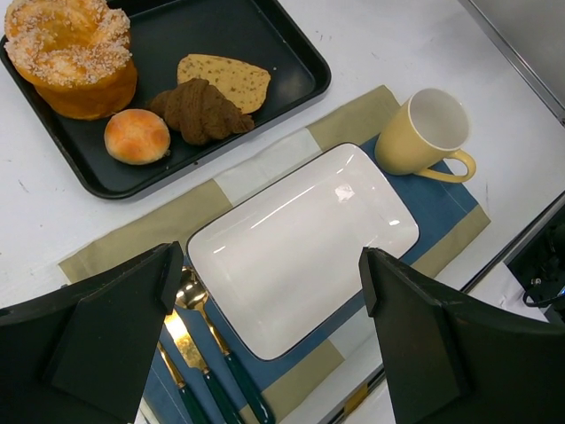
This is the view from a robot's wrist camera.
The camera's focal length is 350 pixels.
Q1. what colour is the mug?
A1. pale yellow

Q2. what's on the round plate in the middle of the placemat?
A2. nothing, and the plate is rectangular

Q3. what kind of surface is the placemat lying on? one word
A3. table

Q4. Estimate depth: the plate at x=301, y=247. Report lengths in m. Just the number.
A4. 0.391

